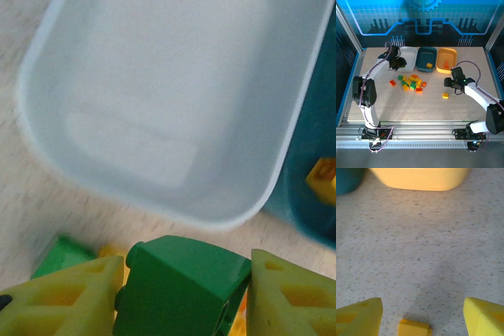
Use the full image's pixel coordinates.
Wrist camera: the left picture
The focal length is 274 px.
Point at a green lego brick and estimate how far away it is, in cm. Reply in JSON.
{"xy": [178, 280], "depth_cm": 7.1}
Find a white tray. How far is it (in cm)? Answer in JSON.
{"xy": [163, 104], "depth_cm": 22.1}
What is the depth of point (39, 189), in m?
0.188
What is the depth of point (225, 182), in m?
0.219
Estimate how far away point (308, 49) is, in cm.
19.8
